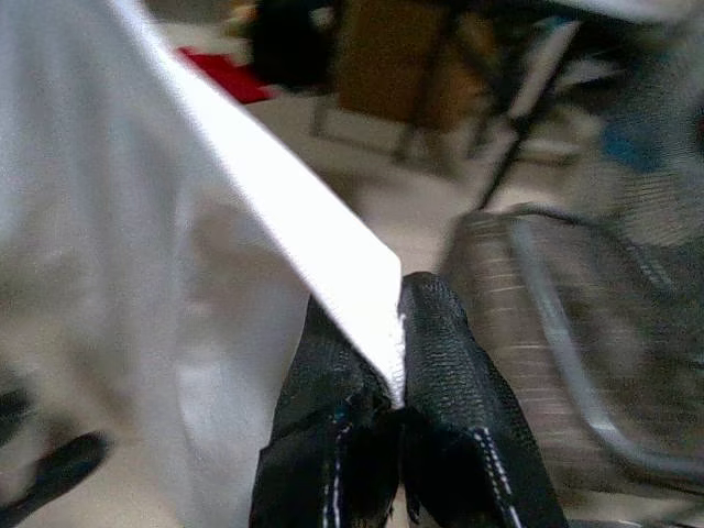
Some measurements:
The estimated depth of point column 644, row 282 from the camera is 66.4 cm.
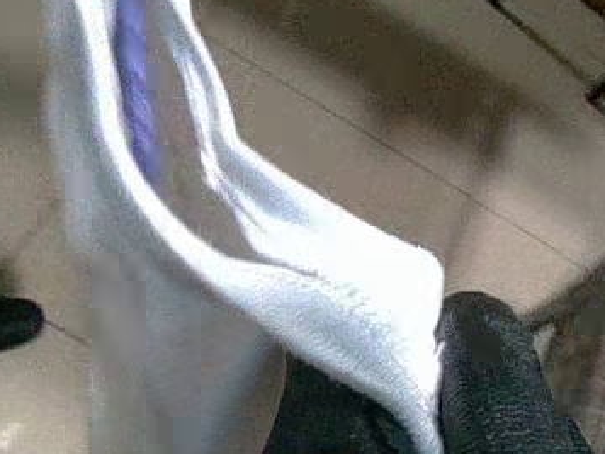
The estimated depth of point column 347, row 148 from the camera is 111.8 cm.
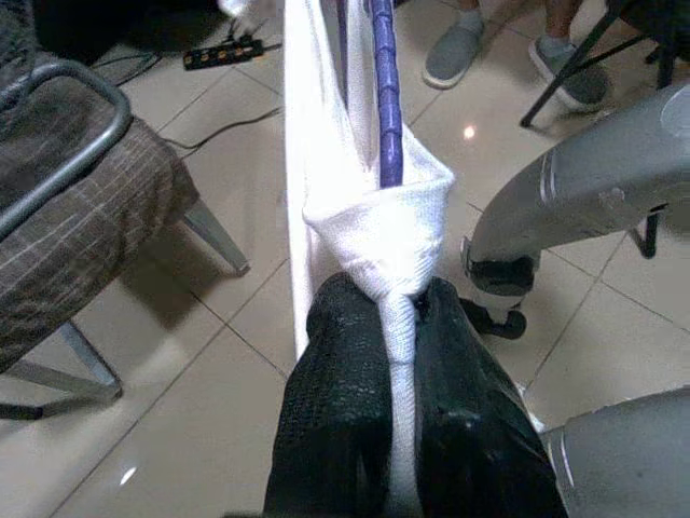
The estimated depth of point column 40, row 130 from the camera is 64.1 cm.
